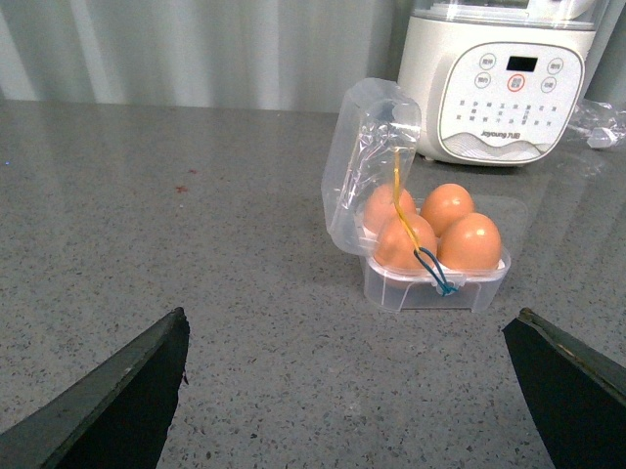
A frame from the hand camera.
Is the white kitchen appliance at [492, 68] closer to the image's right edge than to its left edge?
yes
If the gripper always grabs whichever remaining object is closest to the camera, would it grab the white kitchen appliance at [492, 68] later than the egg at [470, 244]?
yes
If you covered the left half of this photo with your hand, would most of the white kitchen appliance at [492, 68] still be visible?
yes
